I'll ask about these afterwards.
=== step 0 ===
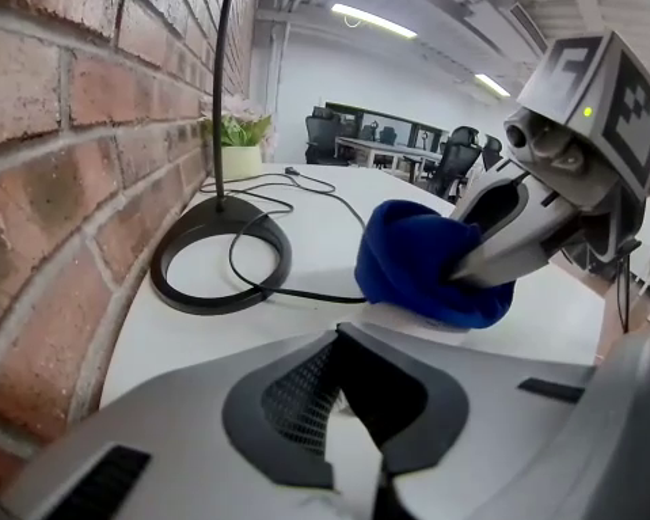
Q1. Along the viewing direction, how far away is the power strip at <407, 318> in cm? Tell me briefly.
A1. It's roughly 12.5 cm from the lens.

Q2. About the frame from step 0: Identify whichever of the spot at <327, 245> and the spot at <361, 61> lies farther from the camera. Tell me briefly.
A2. The spot at <361, 61>.

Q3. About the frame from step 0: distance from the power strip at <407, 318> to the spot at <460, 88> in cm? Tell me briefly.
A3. Roughly 581.4 cm in a straight line.

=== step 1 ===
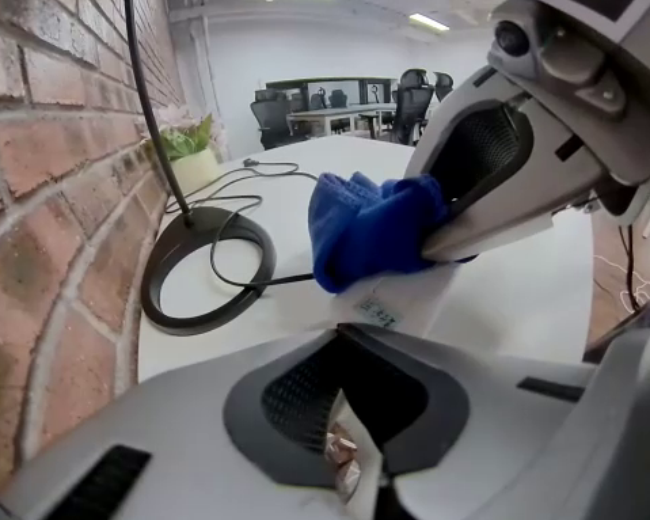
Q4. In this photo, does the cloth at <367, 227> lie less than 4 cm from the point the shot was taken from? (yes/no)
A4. No

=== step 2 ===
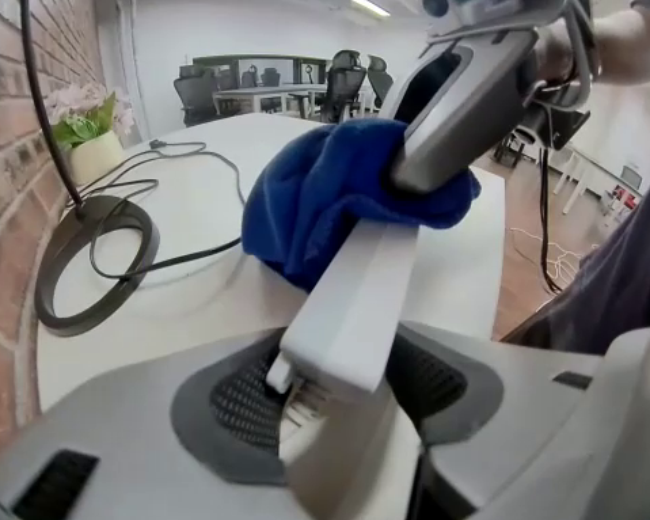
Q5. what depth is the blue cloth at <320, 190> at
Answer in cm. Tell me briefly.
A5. 9.0 cm.

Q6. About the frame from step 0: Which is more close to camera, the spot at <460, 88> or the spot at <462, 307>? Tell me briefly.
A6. Pretty sure it's the spot at <462, 307>.

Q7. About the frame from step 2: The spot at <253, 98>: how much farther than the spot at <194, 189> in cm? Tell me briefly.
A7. By about 147.4 cm.

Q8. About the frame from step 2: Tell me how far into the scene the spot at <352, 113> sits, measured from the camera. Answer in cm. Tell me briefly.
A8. I'd say 169.5 cm.

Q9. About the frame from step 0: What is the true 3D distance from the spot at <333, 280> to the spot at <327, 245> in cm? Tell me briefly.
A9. Estimated: 6.4 cm.

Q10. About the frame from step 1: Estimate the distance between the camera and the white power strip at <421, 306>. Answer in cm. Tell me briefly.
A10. The white power strip at <421, 306> sits about 10.7 cm away.

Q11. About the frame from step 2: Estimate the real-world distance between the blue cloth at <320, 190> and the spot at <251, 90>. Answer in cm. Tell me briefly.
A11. Around 282.1 cm, point to point.

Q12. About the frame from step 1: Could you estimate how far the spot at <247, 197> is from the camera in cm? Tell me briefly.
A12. Maybe 32.5 cm.

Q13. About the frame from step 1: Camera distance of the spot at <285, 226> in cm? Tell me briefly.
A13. 24.7 cm.

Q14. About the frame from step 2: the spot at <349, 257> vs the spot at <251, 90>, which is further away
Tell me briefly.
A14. My answer is the spot at <251, 90>.

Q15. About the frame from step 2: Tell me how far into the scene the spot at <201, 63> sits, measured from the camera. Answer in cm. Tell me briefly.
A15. It's roughly 211.4 cm from the lens.

